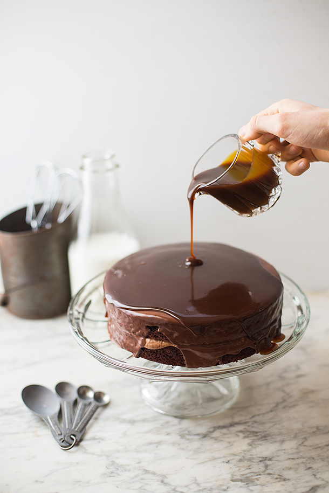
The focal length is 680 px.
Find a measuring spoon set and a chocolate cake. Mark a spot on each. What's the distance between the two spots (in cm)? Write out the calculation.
Measuring spoon set: pixel (69, 408), depth ≈ 75.7 cm
Chocolate cake: pixel (193, 304), depth ≈ 69.9 cm
Difference across the image ≈ 18.2 cm
Depth difference = 75.7 − 69.9 = 5.8 cm
Straight-line distance = √(difference across the image² + depth difference²) = √(18.2² + 5.8²) = 19.1 cm
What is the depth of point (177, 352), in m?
0.710
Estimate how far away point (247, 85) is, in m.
0.893
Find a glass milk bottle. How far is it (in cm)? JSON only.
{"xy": [100, 221], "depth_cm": 92.7}
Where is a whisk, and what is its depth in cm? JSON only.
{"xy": [53, 194], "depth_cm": 98.4}
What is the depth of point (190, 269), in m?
0.757
